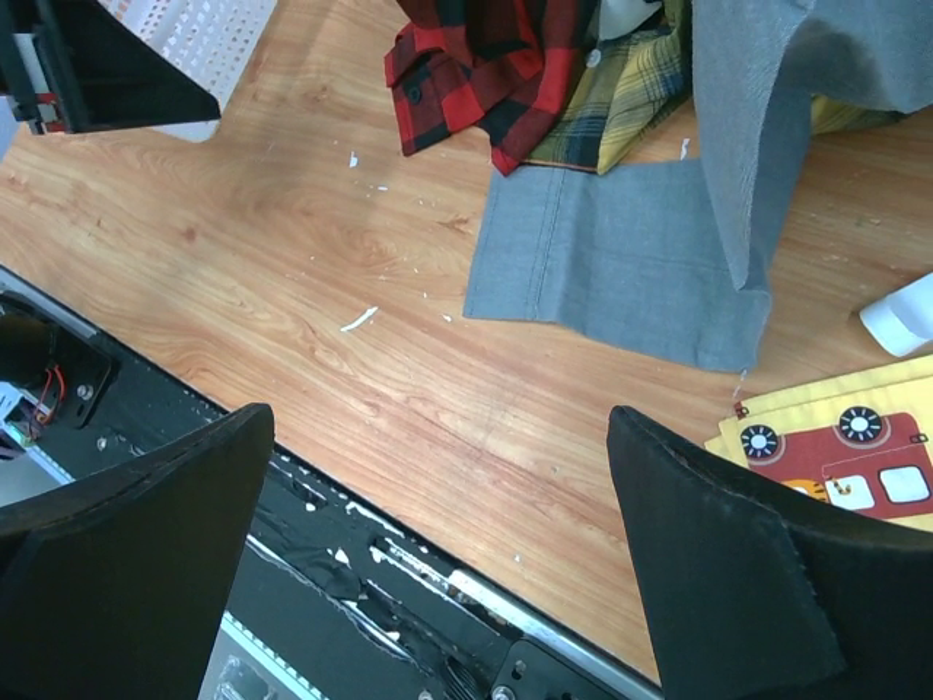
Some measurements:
Hey, is the plaid shirt at (519, 40) within 500mm of your fingertips right now?
yes

